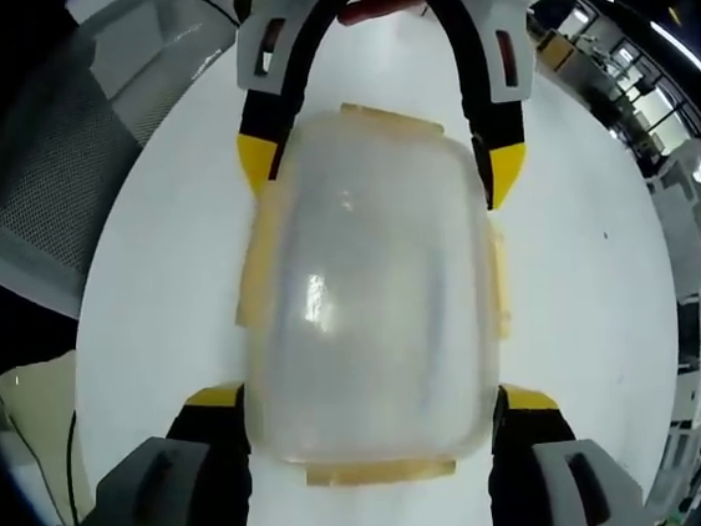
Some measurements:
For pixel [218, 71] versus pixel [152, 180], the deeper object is pixel [218, 71].
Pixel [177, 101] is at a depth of 0.21 m.
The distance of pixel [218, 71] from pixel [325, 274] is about 0.30 m.
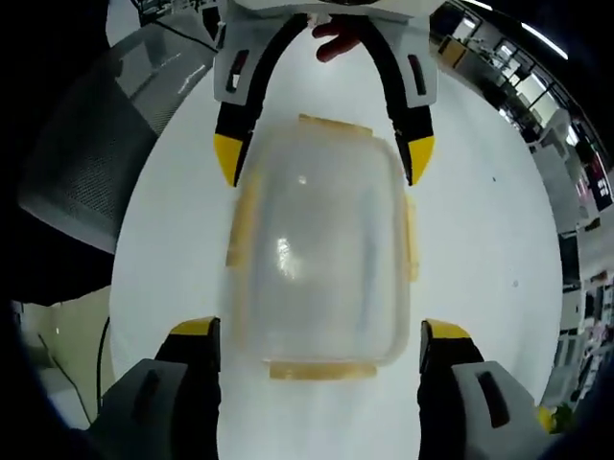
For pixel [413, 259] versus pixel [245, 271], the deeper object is pixel [413, 259].
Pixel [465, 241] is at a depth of 0.22 m.
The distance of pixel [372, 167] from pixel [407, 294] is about 0.15 m.
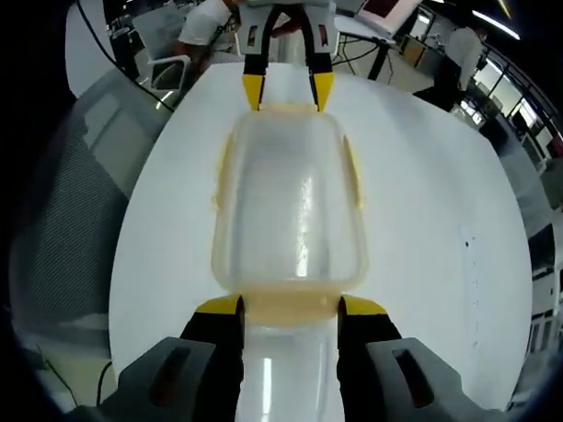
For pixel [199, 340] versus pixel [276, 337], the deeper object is pixel [276, 337].
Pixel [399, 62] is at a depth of 2.56 m.
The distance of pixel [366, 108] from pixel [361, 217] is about 0.28 m.
